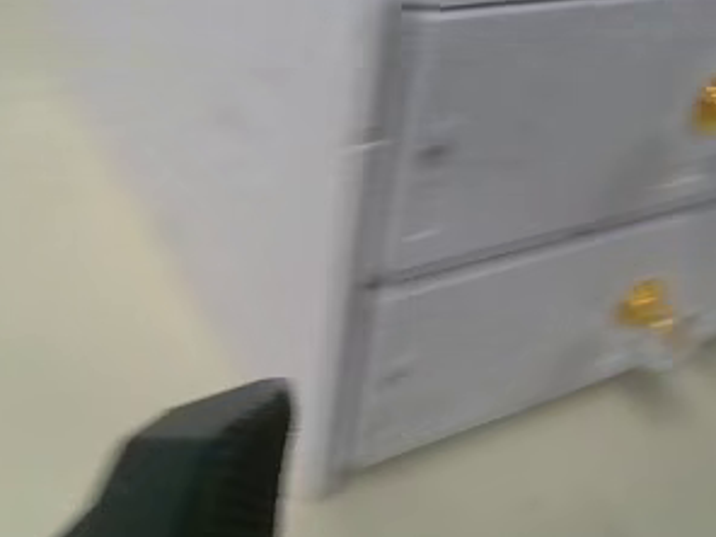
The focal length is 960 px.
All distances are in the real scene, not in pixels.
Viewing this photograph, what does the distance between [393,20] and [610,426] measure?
0.430 ft

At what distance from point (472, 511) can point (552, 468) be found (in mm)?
25

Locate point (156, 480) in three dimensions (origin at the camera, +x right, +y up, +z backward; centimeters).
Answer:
(-1.5, -1.6, -7.1)

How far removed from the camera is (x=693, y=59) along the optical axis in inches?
6.76

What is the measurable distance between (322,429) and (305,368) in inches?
0.55

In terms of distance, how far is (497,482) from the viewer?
21.8cm

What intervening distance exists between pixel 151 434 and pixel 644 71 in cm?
12.2

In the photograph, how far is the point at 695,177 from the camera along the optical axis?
19.5 cm

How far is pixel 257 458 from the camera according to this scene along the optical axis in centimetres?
8.3

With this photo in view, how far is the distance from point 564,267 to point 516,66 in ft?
0.18

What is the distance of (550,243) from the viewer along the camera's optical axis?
7.35 inches

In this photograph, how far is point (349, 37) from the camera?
15.2 cm

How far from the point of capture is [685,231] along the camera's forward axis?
205 millimetres

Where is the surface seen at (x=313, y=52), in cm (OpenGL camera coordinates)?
(-0.7, 3.6, -16.4)

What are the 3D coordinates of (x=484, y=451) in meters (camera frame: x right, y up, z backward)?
(0.030, -0.044, -0.225)

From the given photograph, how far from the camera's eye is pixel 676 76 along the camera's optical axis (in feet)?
0.56

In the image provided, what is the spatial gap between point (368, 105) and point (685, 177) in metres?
0.08

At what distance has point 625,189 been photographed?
0.610ft
